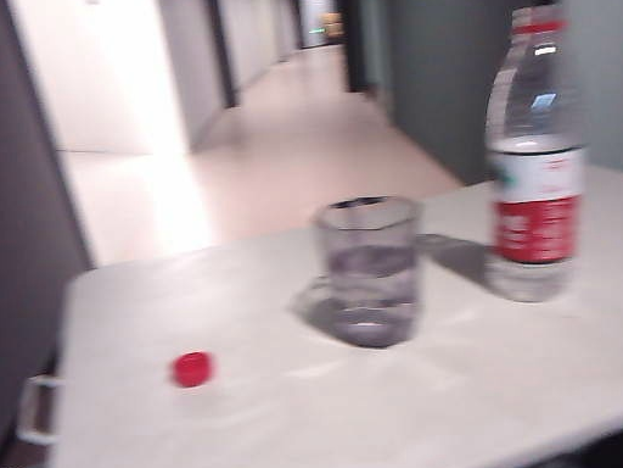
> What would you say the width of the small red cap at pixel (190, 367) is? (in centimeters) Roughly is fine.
3
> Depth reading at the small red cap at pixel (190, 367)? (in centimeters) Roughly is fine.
43
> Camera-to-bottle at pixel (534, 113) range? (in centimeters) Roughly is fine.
42
